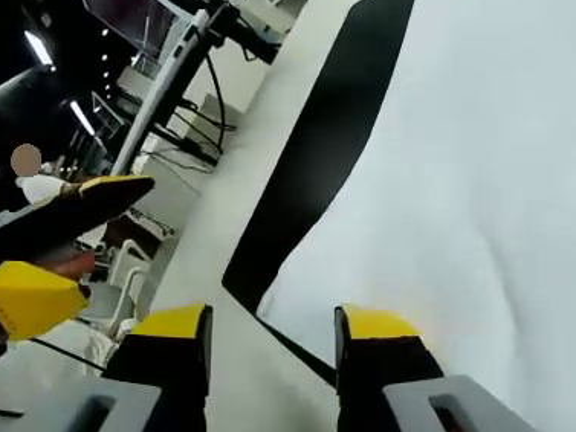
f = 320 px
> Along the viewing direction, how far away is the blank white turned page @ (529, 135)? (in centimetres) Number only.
9.6
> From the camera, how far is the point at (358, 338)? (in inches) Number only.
3.5
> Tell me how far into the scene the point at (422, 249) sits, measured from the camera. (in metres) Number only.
0.122
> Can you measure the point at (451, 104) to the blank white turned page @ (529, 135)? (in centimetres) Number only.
5.1
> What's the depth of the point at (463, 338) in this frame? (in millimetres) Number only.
91
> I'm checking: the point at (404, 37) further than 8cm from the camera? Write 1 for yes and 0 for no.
1
